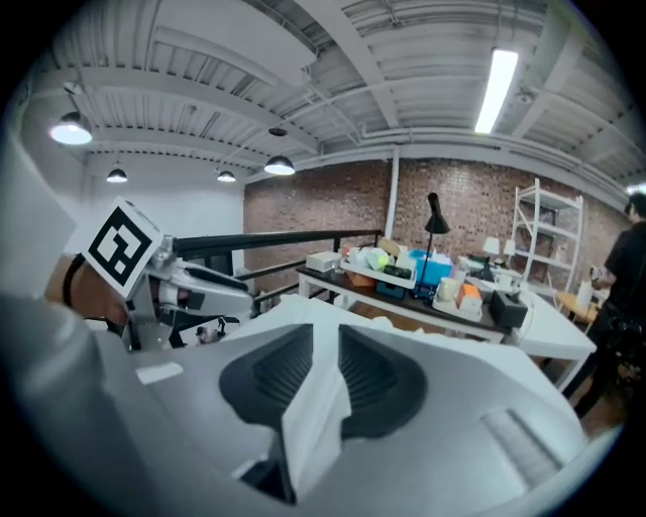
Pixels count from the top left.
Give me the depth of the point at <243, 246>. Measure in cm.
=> 74cm
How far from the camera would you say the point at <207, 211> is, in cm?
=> 453cm
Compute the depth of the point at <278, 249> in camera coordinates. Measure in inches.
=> 184in
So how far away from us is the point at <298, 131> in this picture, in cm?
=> 263cm
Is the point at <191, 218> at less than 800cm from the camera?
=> yep
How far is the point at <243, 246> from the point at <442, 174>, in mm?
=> 2987mm
